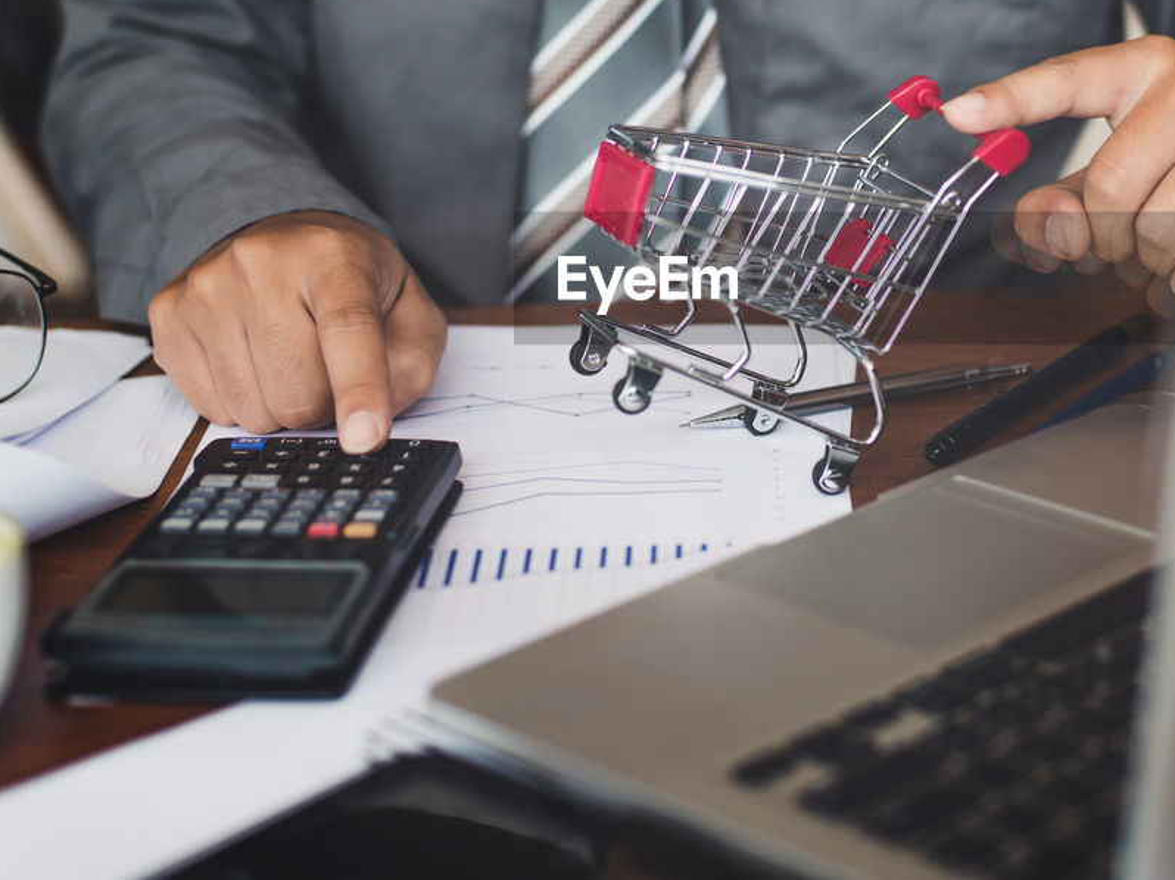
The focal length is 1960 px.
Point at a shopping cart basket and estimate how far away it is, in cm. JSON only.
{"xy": [781, 253], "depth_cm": 62.4}
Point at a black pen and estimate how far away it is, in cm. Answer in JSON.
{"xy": [1031, 393], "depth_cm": 66.3}
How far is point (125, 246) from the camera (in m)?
0.85
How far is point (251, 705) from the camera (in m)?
0.49
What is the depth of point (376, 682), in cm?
50.2
